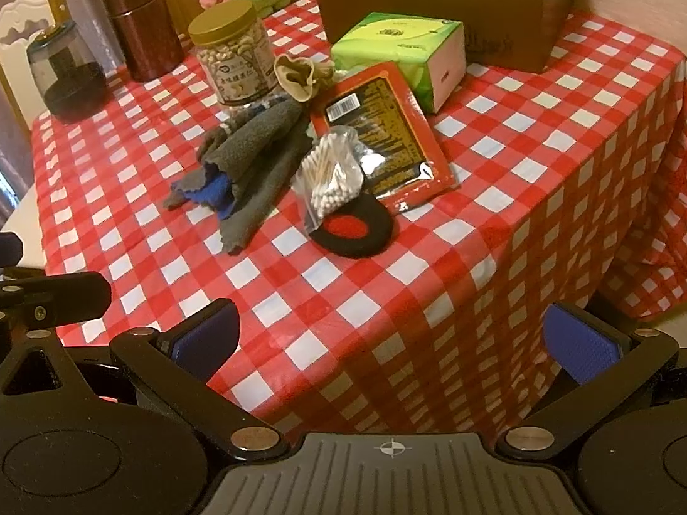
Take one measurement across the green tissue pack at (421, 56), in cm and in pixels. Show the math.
Real span ≈ 14.5 cm
Edges: (357, 24), (461, 77)
Span in the image = sqrt((461 - 357)^2 + (77 - 24)^2) = 117 px
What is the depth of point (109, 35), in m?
1.432
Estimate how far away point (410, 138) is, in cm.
46.5
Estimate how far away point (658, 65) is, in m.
0.552
